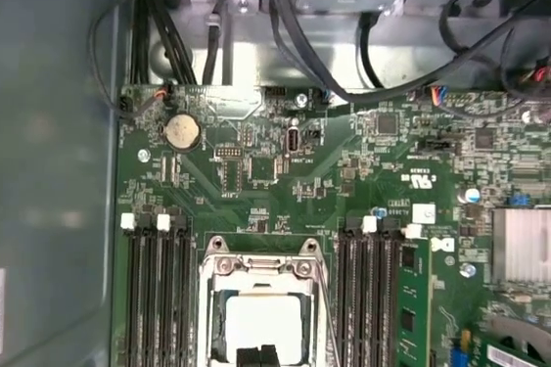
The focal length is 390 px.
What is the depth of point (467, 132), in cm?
23.1
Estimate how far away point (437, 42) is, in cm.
24.6
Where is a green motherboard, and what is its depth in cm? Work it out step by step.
Position in the image: (390, 189)
Opposite edges: (114, 248), (491, 259)
Size in pixels = sqrt((491 - 114)**2 + (259 - 248)**2) = 377 px
Actual size ~ 22.4 cm
Distance from the camera = focal length * actual size / size in pixels = 390 * 22.4 / 377 = 23.2 cm
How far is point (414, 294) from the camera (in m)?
0.21
